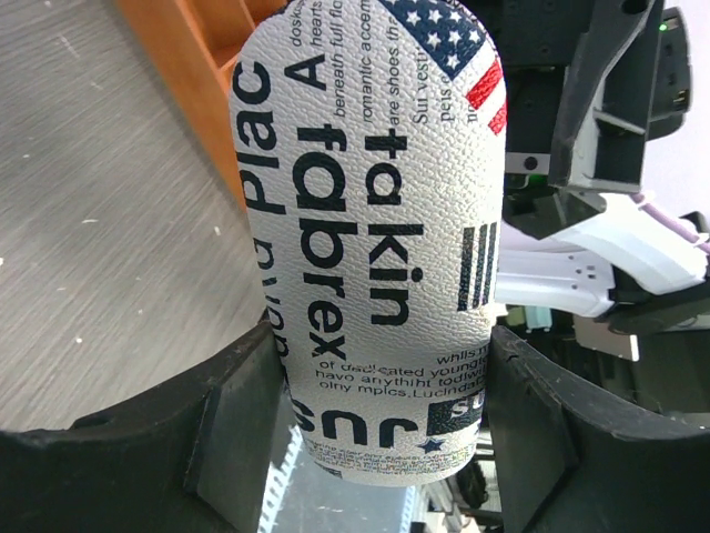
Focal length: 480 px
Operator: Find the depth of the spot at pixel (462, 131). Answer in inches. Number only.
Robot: 3.9
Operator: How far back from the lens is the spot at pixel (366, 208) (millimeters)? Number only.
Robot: 107
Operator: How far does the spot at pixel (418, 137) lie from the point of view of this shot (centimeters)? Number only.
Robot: 10.0
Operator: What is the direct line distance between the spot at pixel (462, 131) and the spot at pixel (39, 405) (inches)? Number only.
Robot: 11.4
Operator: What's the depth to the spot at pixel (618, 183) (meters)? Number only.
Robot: 0.172
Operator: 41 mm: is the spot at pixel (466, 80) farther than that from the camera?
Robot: Yep
